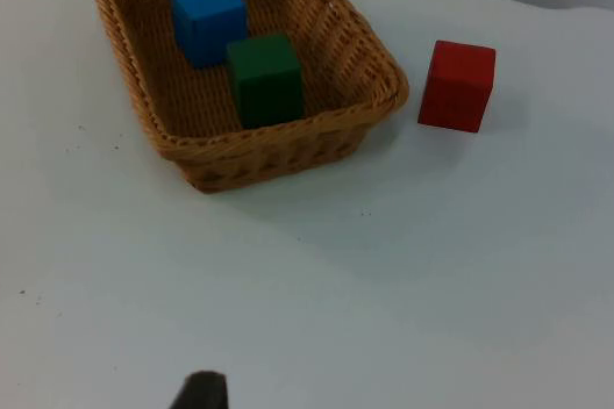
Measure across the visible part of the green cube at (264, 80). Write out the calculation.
Actual span: about 5.2 cm
Opposite edges: (232, 87), (300, 73)
Span in the image = sqrt((300 - 232)^2 + (87 - 73)^2) = 69 px
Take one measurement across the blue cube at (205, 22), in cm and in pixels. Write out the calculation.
Actual span: about 6.3 cm
Opposite edges: (175, 29), (245, 15)
Span in the image = sqrt((245 - 175)^2 + (29 - 15)^2) = 71 px
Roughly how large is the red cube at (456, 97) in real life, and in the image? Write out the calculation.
Actual span: about 6.6 cm
Opposite edges: (450, 128), (467, 44)
Span in the image = sqrt((467 - 450)^2 + (128 - 44)^2) = 86 px
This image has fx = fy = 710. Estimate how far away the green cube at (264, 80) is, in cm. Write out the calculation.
Depth = focal length * actual span / span in the image = 710 * 5.2 / 69 = 53.5 cm
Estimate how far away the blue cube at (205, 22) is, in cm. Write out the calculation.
Depth = focal length * actual span / span in the image = 710 * 6.3 / 71 = 63.0 cm
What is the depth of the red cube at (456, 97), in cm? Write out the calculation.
Depth = focal length * actual span / span in the image = 710 * 6.6 / 86 = 54.5 cm
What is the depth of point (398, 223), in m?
0.514
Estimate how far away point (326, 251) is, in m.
0.497
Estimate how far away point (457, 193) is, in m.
0.534
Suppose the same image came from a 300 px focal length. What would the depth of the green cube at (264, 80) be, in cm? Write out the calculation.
Depth = focal length * actual span / span in the image = 300 * 5.2 / 69 = 22.6 cm
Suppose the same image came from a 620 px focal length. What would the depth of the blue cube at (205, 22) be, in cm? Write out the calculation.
Depth = focal length * actual span / span in the image = 620 * 6.3 / 71 = 55.0 cm
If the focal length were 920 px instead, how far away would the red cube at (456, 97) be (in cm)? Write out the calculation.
Depth = focal length * actual span / span in the image = 920 * 6.6 / 86 = 70.6 cm
